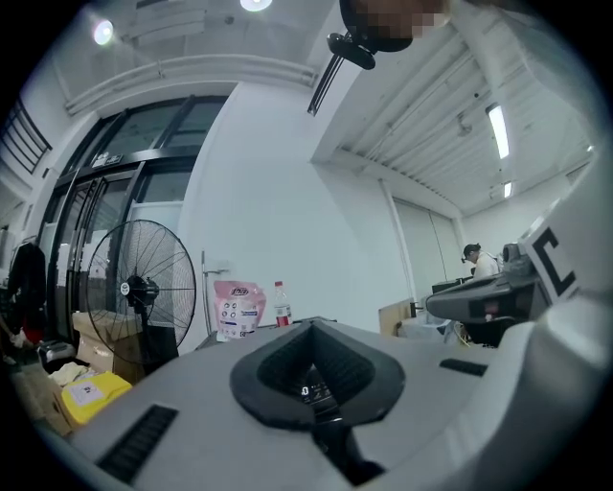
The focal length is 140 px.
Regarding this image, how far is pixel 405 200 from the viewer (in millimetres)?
2320

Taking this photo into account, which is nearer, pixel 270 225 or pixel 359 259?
pixel 270 225

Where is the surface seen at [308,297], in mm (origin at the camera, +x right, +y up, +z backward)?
(6, -394, -1090)

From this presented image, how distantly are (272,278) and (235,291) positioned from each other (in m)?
0.503

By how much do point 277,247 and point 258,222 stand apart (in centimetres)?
25.3

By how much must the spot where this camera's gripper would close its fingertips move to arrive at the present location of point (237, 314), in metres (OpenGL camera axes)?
(-0.284, -0.206, -0.389)

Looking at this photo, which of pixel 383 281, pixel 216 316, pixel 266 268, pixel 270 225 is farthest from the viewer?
pixel 383 281

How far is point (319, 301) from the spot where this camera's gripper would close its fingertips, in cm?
107.4

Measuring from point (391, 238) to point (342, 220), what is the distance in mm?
732

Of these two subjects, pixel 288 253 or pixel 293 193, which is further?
pixel 293 193

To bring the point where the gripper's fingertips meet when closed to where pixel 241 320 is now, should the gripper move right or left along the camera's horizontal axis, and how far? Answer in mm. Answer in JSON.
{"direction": "left", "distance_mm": 264}

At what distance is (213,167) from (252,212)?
0.612 metres

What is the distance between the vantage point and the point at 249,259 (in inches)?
39.75

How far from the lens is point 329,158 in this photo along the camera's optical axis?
1.461 metres

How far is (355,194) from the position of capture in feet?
5.247

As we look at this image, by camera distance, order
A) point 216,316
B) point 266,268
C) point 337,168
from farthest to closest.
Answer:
point 337,168 > point 266,268 > point 216,316

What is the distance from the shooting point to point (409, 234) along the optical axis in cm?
208.1

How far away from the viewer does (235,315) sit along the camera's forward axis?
495mm

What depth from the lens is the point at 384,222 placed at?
1.658 m

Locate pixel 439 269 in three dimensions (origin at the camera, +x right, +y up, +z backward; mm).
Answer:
(2574, -444, -2244)

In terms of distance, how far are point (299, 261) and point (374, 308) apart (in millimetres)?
869

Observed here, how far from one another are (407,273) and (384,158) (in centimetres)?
160.5

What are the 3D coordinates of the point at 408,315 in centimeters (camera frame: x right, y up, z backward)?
(113.8, -76.8, -135.5)

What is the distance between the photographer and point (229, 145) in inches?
46.88

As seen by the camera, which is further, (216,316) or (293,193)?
(293,193)

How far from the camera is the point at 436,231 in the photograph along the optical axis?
101.71 inches

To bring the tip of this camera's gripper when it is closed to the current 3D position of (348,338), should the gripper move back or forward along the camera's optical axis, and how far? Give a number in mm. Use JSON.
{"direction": "back", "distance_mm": 29}
